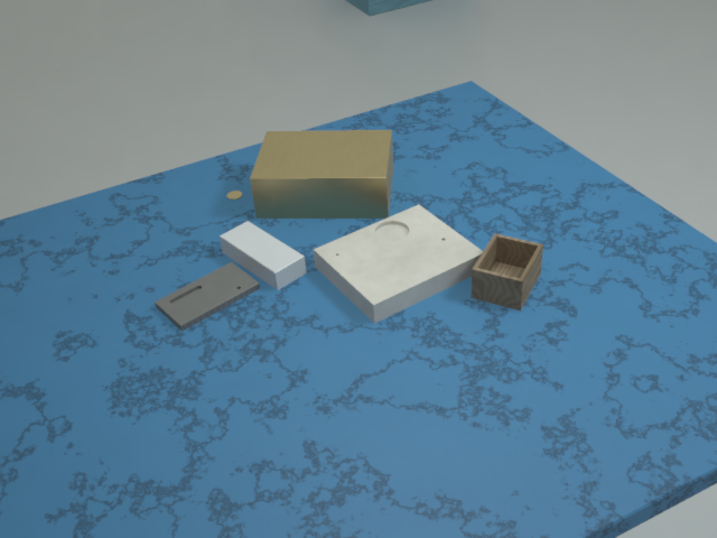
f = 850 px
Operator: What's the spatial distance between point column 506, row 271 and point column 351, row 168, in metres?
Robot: 0.28
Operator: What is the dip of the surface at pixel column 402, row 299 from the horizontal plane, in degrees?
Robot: 90
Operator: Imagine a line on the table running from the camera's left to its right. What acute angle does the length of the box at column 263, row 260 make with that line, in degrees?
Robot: 47
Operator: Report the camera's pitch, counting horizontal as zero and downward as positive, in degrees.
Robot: 38
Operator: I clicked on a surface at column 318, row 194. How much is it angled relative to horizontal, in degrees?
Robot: 90
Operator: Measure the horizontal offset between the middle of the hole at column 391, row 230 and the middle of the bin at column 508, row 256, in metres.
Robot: 0.18
